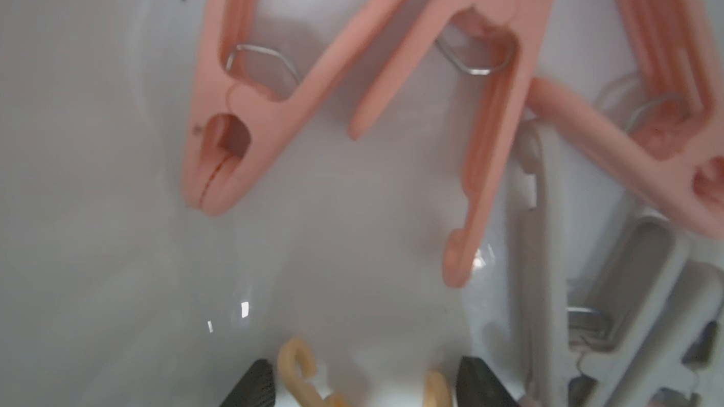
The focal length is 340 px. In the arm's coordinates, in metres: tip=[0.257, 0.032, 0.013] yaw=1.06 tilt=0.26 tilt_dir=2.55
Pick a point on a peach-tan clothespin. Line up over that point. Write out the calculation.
Peach-tan clothespin: pixel (314, 394)
Spot straight below the gripper: (367, 369)
Error right in the image ~ -0.014 m
Error up in the image ~ -0.001 m
Image right, in the arm's axes = (cos(yaw), sin(yaw)) = (cos(1.06), sin(1.06)) = (0.489, 0.872)
Image up, in the arm's axes = (-sin(yaw), cos(yaw)) = (-0.872, 0.489)
Move = error right * image right + error up * image up = -0.014 * (0.489, 0.872) + (-0.001) * (-0.872, 0.489) = (-0.006, -0.013) m
New position = tip + move = (0.257, 0.032) + (-0.006, -0.013) = (0.251, 0.019) m
Distance to move = sqrt((-0.006)**2 + (-0.013)**2) = 0.014 m
Lined up before moving (within 0.02 m)? 0.014 < 0.02, so yes
